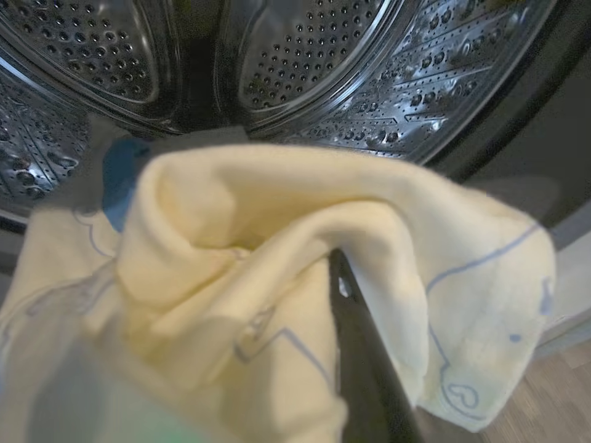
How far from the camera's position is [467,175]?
158 millimetres

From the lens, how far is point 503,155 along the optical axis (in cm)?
13.8

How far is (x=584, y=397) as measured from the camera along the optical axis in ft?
1.711

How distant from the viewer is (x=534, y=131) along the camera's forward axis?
0.123 m

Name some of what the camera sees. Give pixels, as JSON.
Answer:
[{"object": "drum", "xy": [365, 62]}, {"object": "clothes", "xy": [280, 245]}]

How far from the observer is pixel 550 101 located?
116 millimetres

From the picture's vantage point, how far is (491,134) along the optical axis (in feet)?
0.477

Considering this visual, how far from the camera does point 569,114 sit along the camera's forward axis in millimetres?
108

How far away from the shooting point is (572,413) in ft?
1.610
